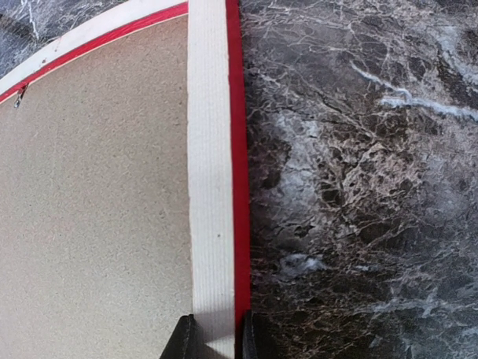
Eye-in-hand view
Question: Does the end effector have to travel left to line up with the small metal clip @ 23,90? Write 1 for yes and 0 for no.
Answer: 1

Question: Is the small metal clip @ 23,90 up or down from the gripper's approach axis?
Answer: up

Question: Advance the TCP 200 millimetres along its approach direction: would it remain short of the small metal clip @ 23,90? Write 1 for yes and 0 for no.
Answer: 0

